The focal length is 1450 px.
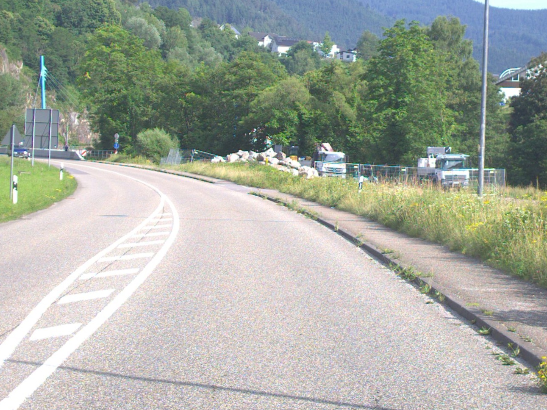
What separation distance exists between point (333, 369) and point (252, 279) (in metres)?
8.64

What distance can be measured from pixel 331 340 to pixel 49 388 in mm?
3552

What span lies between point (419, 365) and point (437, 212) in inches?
740

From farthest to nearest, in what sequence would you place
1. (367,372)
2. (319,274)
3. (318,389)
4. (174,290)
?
(319,274) > (174,290) > (367,372) > (318,389)

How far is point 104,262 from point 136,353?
1125 cm

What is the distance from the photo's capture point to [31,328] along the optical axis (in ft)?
44.5

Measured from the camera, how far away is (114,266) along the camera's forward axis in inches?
867

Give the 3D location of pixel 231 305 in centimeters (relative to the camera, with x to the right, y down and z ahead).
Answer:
(-46, 110, 1600)

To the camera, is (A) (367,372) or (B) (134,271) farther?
(B) (134,271)

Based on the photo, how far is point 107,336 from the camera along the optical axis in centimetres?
1295

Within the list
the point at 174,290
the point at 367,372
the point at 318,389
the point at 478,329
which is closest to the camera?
the point at 318,389

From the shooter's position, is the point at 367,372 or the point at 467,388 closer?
the point at 467,388

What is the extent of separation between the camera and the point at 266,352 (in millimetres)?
11939

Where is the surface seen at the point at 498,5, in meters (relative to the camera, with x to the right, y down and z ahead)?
(5.52, -4.87, 35.58)

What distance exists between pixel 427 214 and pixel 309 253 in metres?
6.21

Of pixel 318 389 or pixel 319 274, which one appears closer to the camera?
pixel 318 389

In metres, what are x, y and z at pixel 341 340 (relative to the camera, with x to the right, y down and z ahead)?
(0.60, 1.20, 12.91)

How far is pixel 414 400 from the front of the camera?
31.8ft

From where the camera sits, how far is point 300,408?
9139 mm

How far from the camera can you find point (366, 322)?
14404 millimetres

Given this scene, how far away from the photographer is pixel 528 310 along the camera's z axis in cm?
1502

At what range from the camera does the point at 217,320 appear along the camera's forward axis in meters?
14.5

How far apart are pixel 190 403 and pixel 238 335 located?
3.74 m
